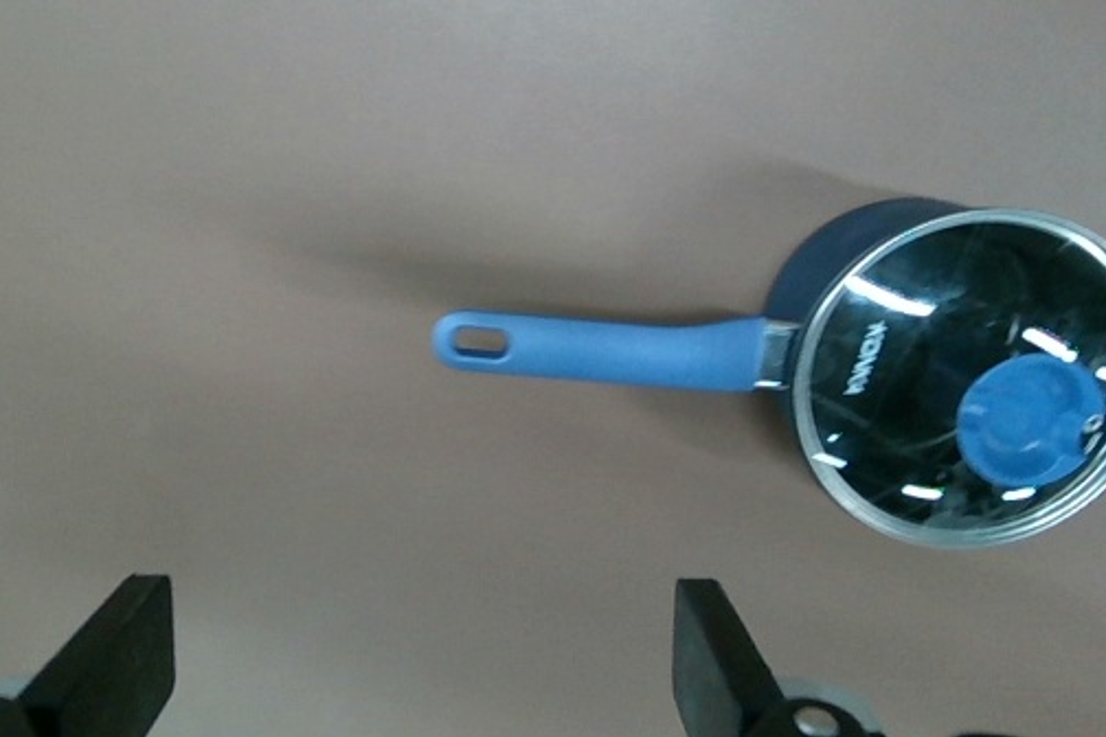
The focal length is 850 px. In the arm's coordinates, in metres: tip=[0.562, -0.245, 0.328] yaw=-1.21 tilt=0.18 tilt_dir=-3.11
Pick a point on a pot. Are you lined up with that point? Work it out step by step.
Pot: at (968, 376)
Where the gripper would land: (496, 232)
Offset right in the image: about 0.223 m
Offset up in the image: about -0.048 m
Image right, in the arm's axes = (cos(yaw), sin(yaw)) = (cos(-1.21), sin(-1.21)) = (0.353, -0.936)
Image up, in the arm's axes = (-sin(yaw), cos(yaw)) = (0.936, 0.353)
Move = offset right * image right + offset up * image up = 0.223 * (0.353, -0.936) + (-0.048) * (0.936, 0.353) = (0.034, -0.226) m
Goal = tip + move = (0.562, -0.245) + (0.034, -0.226) = (0.596, -0.471) m
Length of the move = sqrt(0.034^2 + (-0.226)^2) = 0.229 m
Lined up (within 0.02 m)? 0.229 >= 0.02, so no
